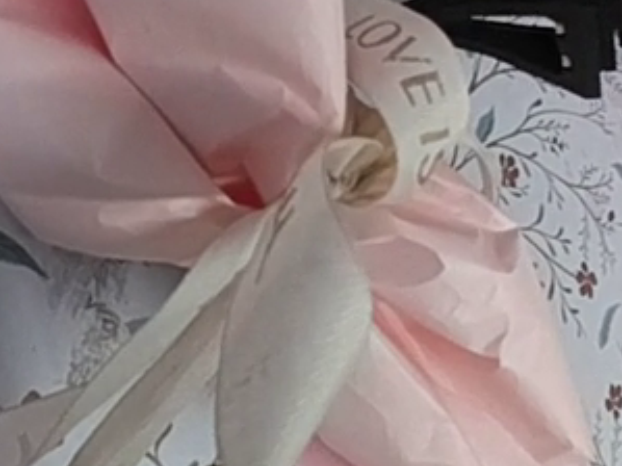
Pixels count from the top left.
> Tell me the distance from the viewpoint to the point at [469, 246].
Approx. 15.7cm
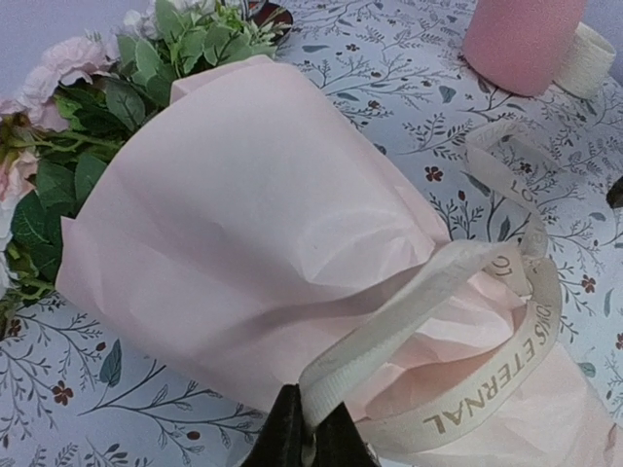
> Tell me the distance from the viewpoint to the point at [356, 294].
Approx. 11.9cm
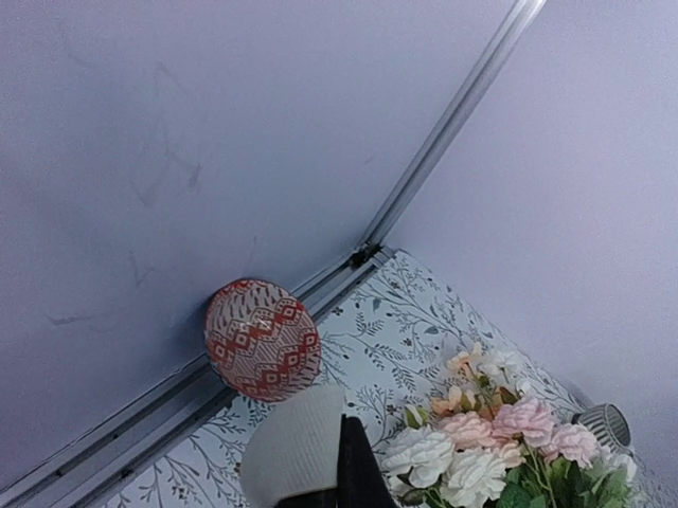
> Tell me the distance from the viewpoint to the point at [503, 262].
Approx. 55.6cm
